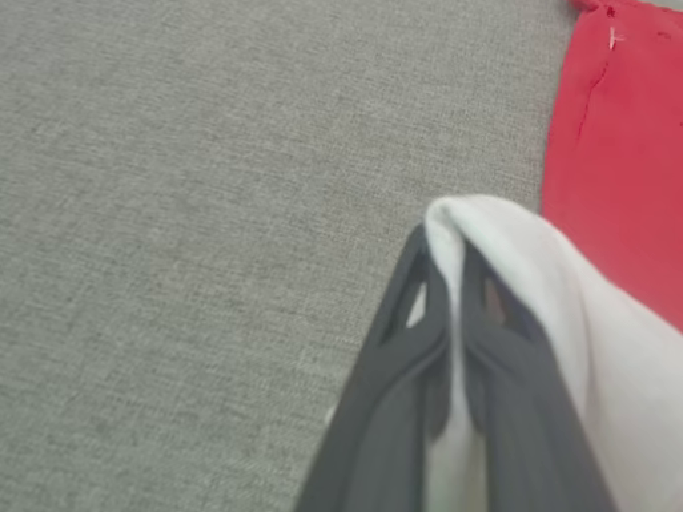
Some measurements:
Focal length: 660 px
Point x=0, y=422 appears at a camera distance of 17.1 cm.
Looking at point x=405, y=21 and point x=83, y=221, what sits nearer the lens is point x=83, y=221.
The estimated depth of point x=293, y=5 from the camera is 28.4 cm.
